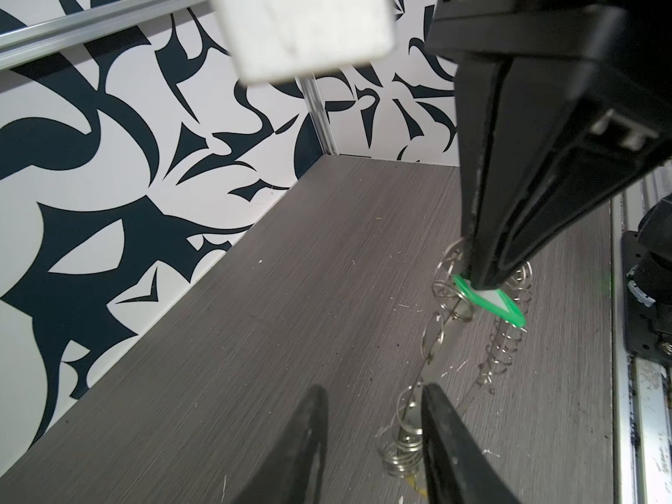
1. I'm checking: the spot at pixel (564, 474) further than 20 cm from the camera? (yes/no)
Yes
2. How far does the spot at pixel (165, 127) lie from the point of view of this shot in centimetres? Answer in a sentence.
The camera depth at the spot at pixel (165, 127) is 58.2 cm.
3. What distance is the spot at pixel (505, 267) from the camera at in centimetres? Answer in a sentence.
The range from the camera to the spot at pixel (505, 267) is 10.6 cm.
4. At what distance from the camera does the spot at pixel (248, 447) appear in centimetres? Answer in a sentence.
The camera is separated from the spot at pixel (248, 447) by 39.2 cm.
5. From the camera, how far is the spot at pixel (582, 97) in centimetres? Answer in a sentence.
The camera depth at the spot at pixel (582, 97) is 5.6 cm.
6. Estimate the distance from the camera to the spot at pixel (159, 362). Report lengths in centimetres. Answer in a sentence.
The spot at pixel (159, 362) lies at roughly 53.7 cm from the camera.
